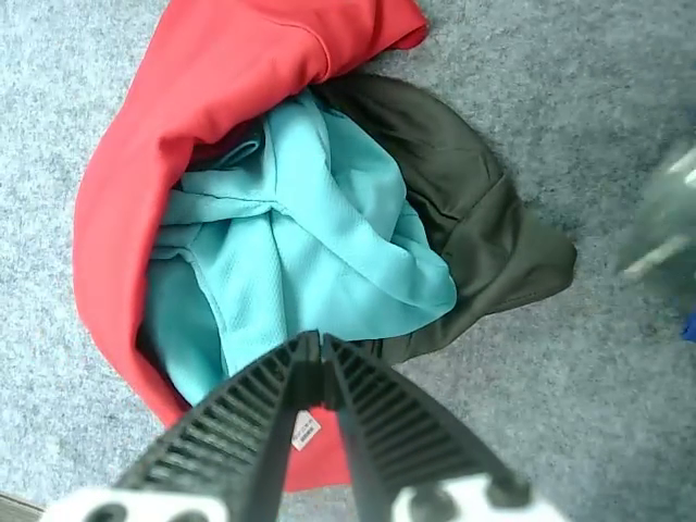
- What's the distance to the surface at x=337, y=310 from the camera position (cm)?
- Depth: 20.1 centimetres.
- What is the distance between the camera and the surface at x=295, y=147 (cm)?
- Roughly 20.4 centimetres from the viewpoint.
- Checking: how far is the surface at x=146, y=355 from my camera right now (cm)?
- I'd say 18.7 centimetres.
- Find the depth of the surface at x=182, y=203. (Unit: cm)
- Approximately 19.9 centimetres.
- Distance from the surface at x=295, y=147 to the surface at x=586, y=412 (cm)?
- 19.9 centimetres
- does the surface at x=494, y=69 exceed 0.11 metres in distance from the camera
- yes
